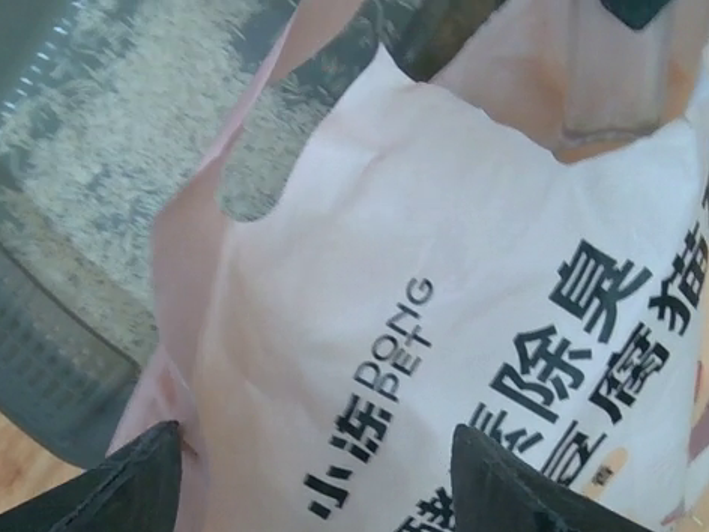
> To get the litter box seen at column 54, row 98 onto the bag seen at column 457, row 286, is the required image direction down or up?
down
> depth check: moving the litter box seen at column 54, row 98 to the bag seen at column 457, row 286, does it go closer to the camera or farther from it?
closer
> If the bag seen at column 457, row 286 stays put, which way does the litter box seen at column 54, row 98 go to reach it, right or left?
right
